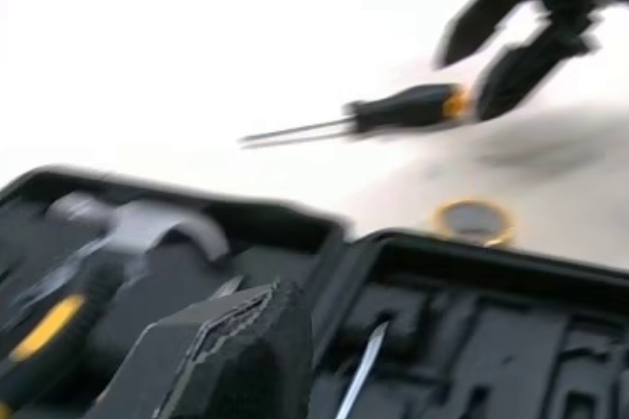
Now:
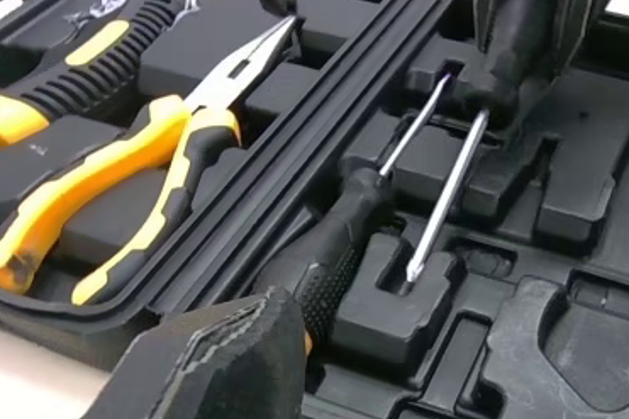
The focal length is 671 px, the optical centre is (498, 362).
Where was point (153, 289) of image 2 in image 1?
out of view
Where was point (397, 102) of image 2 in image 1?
[337, 357]
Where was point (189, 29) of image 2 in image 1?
[134, 301]
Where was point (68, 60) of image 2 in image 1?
[19, 349]
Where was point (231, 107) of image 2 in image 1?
hidden
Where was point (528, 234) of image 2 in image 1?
out of view
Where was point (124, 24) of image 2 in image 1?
[72, 303]
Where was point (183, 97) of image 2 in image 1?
hidden
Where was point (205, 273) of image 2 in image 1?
out of view
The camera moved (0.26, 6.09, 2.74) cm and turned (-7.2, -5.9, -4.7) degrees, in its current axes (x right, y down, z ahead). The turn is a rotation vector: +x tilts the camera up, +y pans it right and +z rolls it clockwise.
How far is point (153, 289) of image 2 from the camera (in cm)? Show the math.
Match in image 1: out of view, so can't triangulate
Estimated depth ≈ 19.8 cm
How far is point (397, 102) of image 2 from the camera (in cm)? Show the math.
Match in image 1: (337, 357)
Lens distortion: small
Without the rotation = (337, 357) rotated by (7.2, 5.9, 4.7) degrees = (412, 263)
Parallax in y = 263 - 102 = 161 px
Pixels from centre = 263 - 362 = -99 px
Depth = (focal length * move down - pixels from centre * move ahead) / parallax = (671 * 6.09 - (-99) * 2.74) / 161 = (4086.39 - (-271.26)) / 161 = 4357.65 / 161 = 27.1 cm
